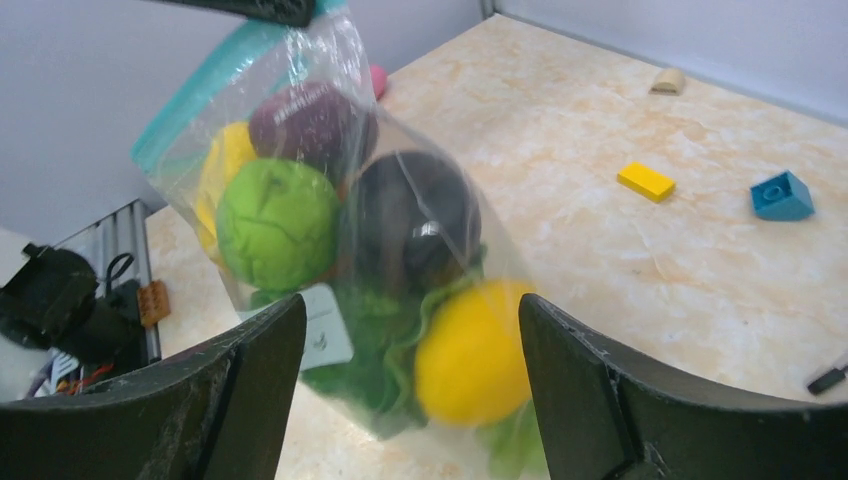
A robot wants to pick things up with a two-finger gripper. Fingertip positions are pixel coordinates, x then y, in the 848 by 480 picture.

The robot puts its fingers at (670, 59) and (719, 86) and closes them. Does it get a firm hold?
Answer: No

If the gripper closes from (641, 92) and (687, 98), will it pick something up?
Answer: No

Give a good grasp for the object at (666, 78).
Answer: [[645, 83], [691, 86]]

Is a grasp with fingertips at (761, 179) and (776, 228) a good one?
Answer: Yes

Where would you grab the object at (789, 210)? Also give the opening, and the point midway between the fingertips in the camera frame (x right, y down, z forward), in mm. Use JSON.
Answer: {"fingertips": [[724, 206], [838, 201]], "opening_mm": 82, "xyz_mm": [313, -34, 377]}

